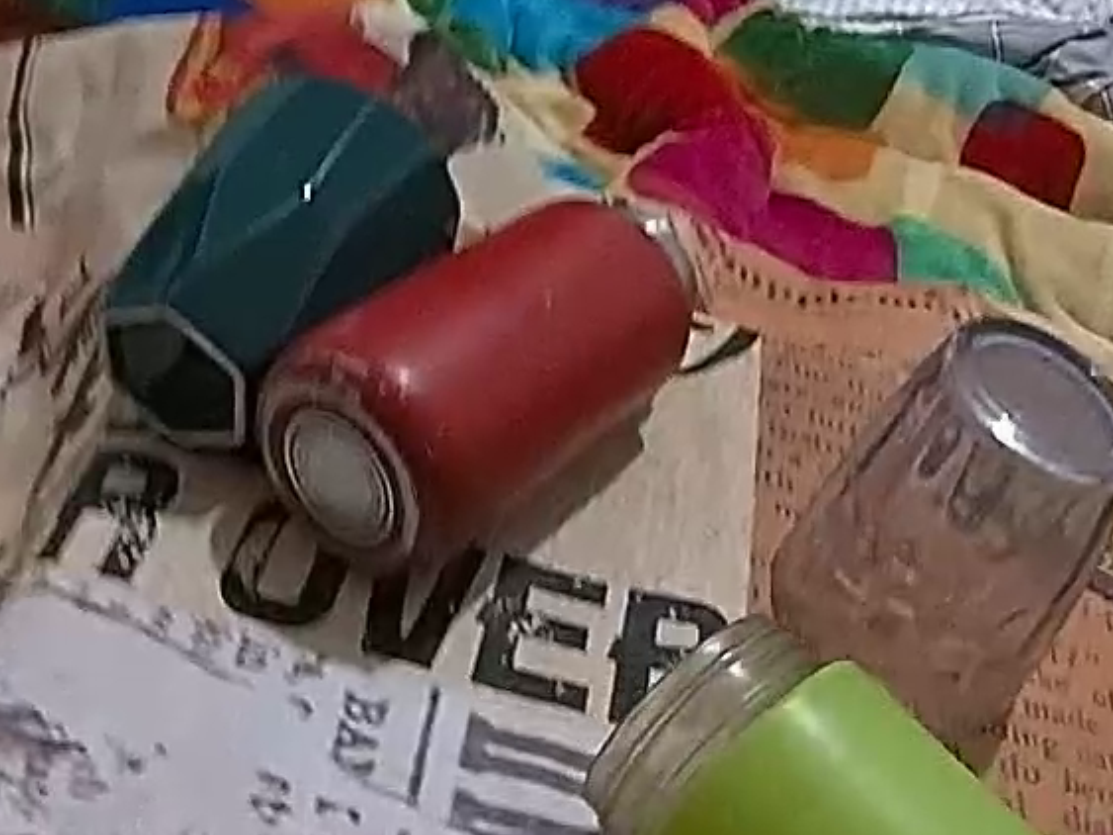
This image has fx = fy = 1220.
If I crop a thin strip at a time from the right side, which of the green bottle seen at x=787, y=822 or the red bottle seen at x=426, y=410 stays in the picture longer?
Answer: The red bottle
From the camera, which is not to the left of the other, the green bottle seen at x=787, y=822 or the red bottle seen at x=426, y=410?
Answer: The green bottle
